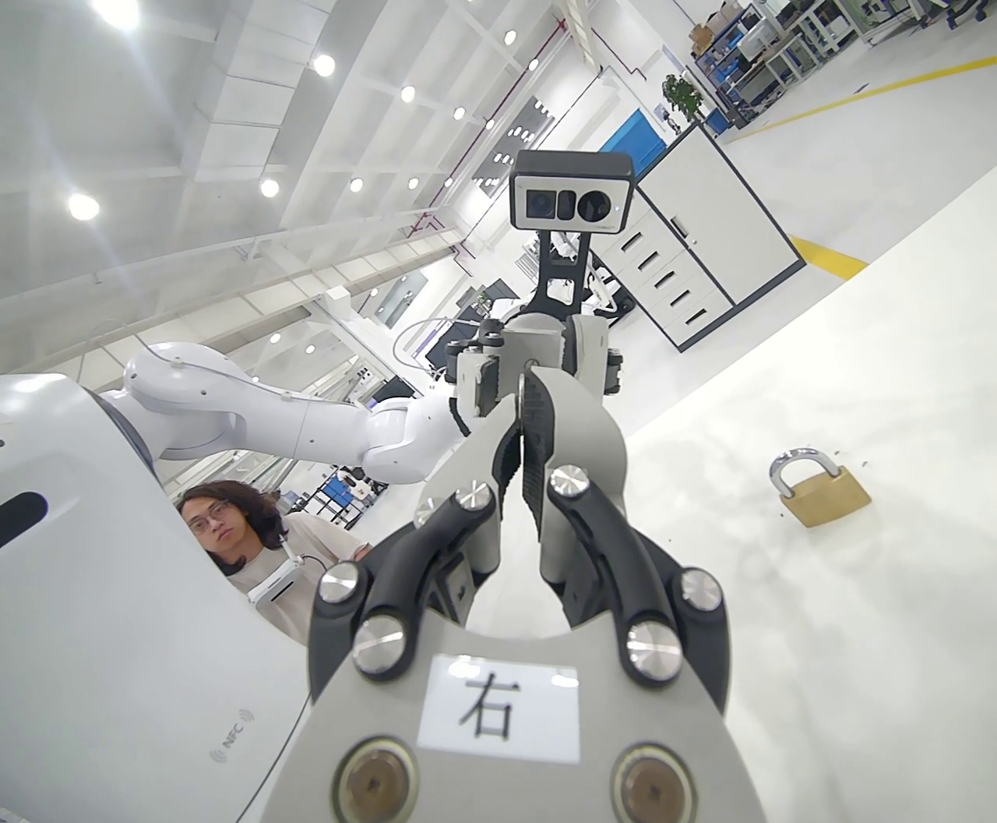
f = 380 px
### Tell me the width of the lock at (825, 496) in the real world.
roughly 0.041 meters

